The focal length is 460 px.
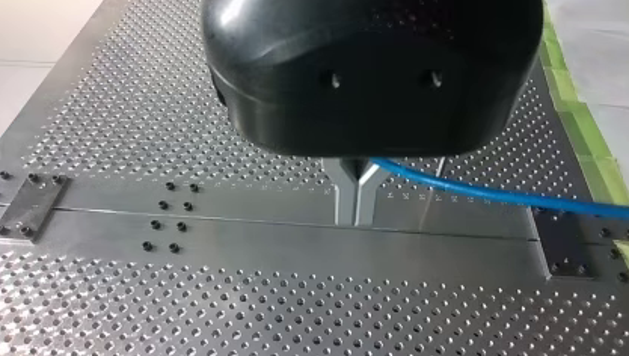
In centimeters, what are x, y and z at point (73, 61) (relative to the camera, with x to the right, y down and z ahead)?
(-39.2, -19.0, 75.9)

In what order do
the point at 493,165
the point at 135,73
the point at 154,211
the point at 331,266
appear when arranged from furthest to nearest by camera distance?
the point at 135,73, the point at 493,165, the point at 154,211, the point at 331,266

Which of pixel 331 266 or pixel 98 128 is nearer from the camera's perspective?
pixel 331 266

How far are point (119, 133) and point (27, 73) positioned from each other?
243mm

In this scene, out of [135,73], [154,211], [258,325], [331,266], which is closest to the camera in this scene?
[258,325]

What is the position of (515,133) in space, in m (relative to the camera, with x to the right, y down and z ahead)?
(0.285, -0.063, 0.653)

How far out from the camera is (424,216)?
0.553 metres

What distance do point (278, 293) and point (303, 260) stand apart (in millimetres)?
49

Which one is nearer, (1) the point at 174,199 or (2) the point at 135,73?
(1) the point at 174,199

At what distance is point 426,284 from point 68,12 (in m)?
0.813

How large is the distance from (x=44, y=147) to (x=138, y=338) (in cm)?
32.8

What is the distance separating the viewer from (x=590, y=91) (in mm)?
724

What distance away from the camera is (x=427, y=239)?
531 millimetres

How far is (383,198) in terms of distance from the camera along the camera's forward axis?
57.2 centimetres

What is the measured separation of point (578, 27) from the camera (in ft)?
2.807

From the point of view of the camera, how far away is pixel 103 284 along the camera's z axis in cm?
48.8

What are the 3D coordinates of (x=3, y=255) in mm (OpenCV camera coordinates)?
(-345, 86, 511)

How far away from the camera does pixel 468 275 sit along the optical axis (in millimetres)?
499

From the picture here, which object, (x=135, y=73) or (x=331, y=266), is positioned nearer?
(x=331, y=266)

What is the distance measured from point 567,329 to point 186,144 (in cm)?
50.8

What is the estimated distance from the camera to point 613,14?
89.9cm

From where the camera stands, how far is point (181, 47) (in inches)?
31.04

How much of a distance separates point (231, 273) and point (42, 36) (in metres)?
0.615
